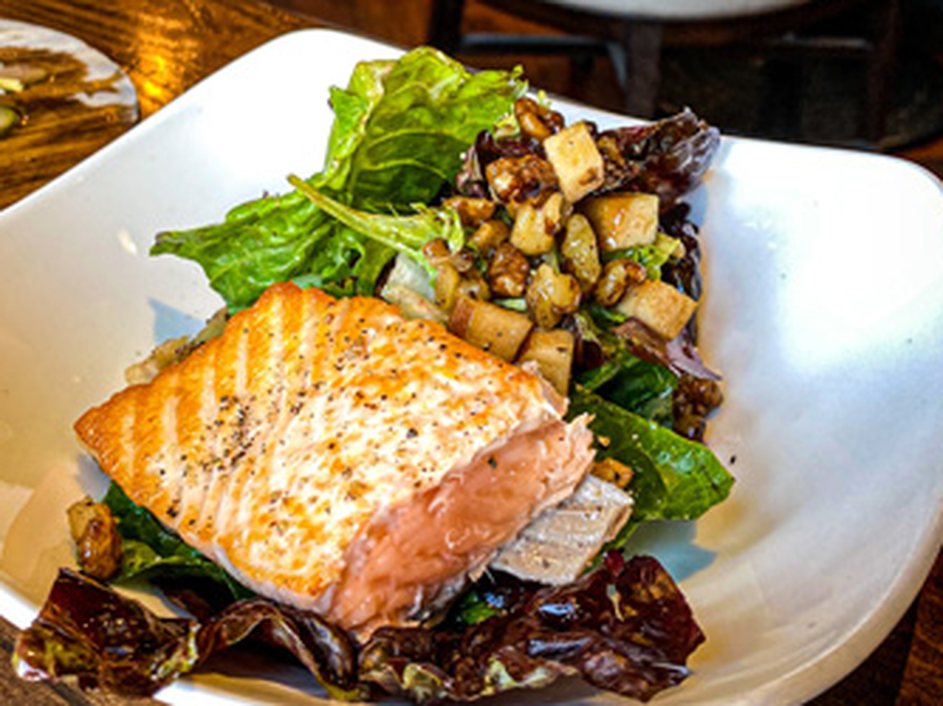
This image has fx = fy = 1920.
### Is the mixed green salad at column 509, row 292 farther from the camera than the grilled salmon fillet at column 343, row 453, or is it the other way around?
The mixed green salad

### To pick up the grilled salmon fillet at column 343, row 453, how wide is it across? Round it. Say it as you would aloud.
Seven centimetres

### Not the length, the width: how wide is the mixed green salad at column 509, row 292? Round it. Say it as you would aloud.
Seventeen centimetres

